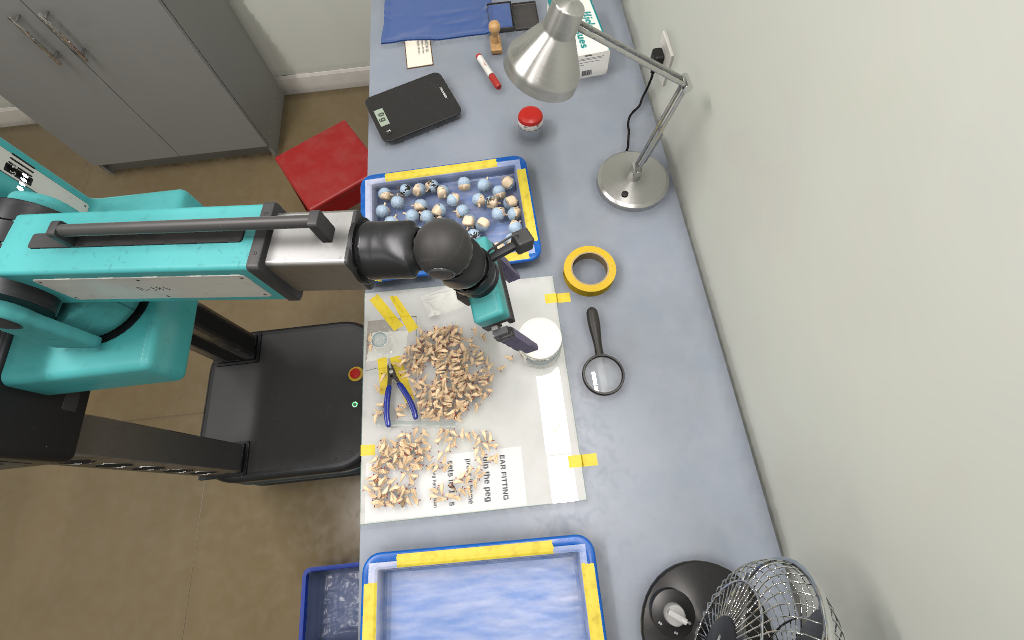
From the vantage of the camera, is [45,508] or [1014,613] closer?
[1014,613]

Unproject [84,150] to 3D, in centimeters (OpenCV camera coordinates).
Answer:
(-186.4, -73.9, 197.8)

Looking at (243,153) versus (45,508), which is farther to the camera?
(243,153)

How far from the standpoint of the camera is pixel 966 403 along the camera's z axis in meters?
0.44

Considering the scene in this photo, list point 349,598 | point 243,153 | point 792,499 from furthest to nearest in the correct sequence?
point 243,153, point 349,598, point 792,499

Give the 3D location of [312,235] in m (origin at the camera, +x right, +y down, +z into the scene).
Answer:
(-0.239, -0.101, 0.545)

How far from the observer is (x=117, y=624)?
1.45 metres

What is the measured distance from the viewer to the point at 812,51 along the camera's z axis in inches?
23.31

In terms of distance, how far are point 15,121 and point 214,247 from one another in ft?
9.47

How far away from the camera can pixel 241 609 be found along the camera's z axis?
57.20 inches

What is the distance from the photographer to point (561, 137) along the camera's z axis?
1152mm

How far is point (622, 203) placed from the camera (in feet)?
3.44

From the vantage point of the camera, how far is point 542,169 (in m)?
1.12

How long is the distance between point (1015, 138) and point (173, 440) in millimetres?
1492

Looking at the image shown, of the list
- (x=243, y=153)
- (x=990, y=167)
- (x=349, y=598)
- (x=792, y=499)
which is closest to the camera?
(x=990, y=167)

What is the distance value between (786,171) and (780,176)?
16mm

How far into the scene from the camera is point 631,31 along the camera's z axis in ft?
4.25

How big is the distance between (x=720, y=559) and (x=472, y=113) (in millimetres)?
1142

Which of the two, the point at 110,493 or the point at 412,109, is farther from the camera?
the point at 110,493

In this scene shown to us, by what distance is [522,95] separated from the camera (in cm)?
121.1

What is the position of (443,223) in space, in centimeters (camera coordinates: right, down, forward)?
(-8.1, -11.4, 53.6)

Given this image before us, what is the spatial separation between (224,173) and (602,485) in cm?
221.4

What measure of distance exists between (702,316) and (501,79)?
826mm
